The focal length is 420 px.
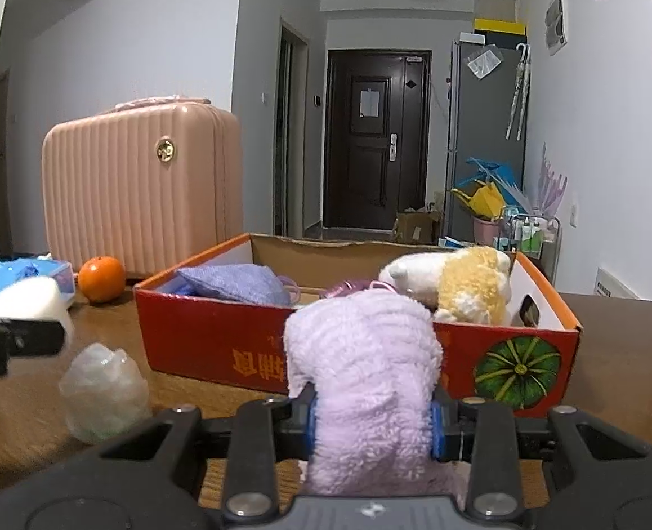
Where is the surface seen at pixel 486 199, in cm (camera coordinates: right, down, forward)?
(98.1, -41.4, 242.8)

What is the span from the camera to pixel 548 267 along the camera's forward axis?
182.2cm

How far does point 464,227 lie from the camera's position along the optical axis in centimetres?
286.6

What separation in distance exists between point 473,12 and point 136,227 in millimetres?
4492

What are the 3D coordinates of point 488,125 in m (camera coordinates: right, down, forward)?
(1.111, -0.992, 2.661)

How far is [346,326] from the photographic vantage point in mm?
129

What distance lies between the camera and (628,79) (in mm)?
989

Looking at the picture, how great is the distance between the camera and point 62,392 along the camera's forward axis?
204mm

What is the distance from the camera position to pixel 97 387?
20.8 cm

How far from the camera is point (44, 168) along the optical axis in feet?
1.71

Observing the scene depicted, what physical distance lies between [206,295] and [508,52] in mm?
2957

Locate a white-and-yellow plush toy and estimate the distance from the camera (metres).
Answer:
(458, 283), 0.301 metres

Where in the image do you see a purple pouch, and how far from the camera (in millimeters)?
(233,283), 332 millimeters

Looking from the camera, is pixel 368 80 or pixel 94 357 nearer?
pixel 94 357

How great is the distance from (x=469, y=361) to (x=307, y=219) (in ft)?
13.56

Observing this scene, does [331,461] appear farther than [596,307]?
No

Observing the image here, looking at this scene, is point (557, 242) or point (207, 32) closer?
point (557, 242)

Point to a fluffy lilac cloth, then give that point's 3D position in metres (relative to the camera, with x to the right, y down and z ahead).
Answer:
(365,389), at (0.010, 0.033, 0.107)

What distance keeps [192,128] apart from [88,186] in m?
0.18

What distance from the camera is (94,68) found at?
277.6 cm
